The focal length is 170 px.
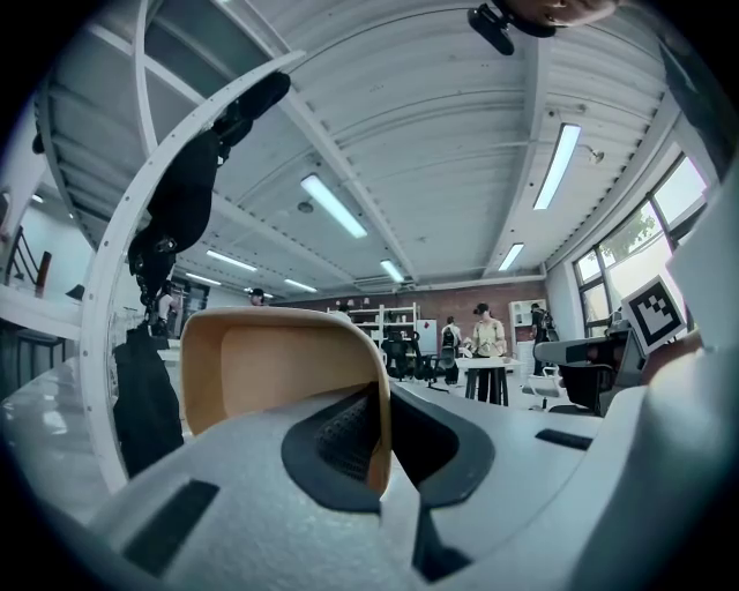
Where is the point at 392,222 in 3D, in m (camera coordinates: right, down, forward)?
(0.300, -1.223, 2.739)

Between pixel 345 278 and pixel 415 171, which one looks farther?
pixel 345 278

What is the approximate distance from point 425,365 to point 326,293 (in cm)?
378.1

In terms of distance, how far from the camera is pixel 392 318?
482.9 centimetres

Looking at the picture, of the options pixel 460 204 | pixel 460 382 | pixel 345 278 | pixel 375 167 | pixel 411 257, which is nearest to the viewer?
pixel 375 167

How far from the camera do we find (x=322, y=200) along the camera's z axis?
178.6 centimetres

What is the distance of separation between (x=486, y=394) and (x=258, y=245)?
4920 mm

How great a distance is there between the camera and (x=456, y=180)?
1.813 m

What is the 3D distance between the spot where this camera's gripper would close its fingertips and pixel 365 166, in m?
2.224

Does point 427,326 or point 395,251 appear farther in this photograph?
point 427,326

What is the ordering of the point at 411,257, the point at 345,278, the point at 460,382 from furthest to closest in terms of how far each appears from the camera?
the point at 345,278 → the point at 411,257 → the point at 460,382

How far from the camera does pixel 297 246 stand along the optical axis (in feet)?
11.161

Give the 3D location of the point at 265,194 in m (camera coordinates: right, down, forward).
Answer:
(-1.538, -1.446, 2.039)

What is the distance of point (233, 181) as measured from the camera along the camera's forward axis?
5.649ft

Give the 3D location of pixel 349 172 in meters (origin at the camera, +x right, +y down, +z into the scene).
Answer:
(-0.266, -1.351, 1.663)

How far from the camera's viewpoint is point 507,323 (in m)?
4.054

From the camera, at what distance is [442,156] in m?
1.513

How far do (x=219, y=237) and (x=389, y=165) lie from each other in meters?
3.694

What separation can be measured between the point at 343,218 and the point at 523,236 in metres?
3.357

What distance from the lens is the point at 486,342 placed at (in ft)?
7.092

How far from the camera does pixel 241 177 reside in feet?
5.508

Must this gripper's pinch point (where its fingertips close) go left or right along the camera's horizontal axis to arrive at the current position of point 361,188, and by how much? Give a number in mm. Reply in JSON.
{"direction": "left", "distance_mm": 151}

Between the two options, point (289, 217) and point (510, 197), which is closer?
point (510, 197)

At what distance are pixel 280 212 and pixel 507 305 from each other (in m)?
5.715

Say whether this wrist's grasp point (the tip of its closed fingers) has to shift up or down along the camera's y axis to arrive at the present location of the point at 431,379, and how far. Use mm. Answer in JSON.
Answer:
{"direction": "down", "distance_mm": 1396}

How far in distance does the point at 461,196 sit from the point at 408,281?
2.988m

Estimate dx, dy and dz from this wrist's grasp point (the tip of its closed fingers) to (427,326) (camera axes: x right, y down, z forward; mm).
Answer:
(1385, 715, 4256)
